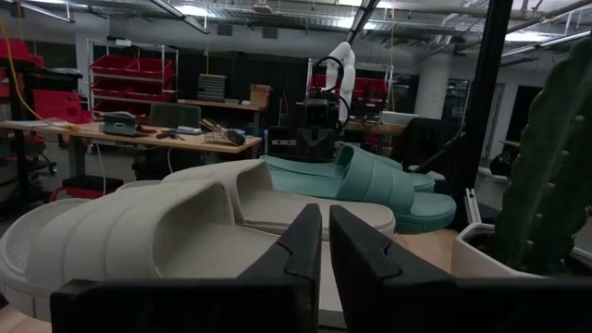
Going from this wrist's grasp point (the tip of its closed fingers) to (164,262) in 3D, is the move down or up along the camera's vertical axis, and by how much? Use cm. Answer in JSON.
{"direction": "down", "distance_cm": 3.5}

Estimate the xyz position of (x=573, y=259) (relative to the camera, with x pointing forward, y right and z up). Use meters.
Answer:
(0.320, 0.299, -0.098)

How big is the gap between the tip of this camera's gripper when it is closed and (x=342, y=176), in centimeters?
33.9

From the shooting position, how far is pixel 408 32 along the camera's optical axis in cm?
463.6

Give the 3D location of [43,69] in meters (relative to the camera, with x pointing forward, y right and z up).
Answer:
(2.389, -2.050, 0.802)

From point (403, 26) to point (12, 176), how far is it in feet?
16.548

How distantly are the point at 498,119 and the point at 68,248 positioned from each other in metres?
5.817

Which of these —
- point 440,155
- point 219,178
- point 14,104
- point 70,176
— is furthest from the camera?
point 70,176

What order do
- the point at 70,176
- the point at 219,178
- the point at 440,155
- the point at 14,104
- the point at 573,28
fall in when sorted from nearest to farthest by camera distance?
the point at 219,178
the point at 440,155
the point at 14,104
the point at 70,176
the point at 573,28

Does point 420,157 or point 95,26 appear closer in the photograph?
point 420,157

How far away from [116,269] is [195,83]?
17.192 ft

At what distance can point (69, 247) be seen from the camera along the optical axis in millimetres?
149

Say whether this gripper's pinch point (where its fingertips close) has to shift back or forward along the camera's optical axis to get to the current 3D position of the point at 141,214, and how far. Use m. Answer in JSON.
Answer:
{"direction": "forward", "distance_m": 0.046}

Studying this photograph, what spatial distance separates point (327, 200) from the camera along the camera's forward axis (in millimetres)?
322

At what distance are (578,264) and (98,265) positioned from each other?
437 millimetres

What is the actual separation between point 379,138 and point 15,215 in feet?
10.554

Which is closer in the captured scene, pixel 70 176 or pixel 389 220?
pixel 389 220

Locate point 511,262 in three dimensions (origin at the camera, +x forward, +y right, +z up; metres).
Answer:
(0.323, 0.233, -0.102)

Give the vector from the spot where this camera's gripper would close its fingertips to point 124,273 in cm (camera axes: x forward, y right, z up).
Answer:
(3.4, -9.4, -3.1)

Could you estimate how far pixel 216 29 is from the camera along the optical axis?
490.9 cm

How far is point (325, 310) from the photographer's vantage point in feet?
0.531

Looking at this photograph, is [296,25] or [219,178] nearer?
[219,178]

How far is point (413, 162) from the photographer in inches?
93.58

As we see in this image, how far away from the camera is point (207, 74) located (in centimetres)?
490.1

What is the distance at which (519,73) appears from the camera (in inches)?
185.89

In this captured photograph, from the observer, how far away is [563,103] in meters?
0.290
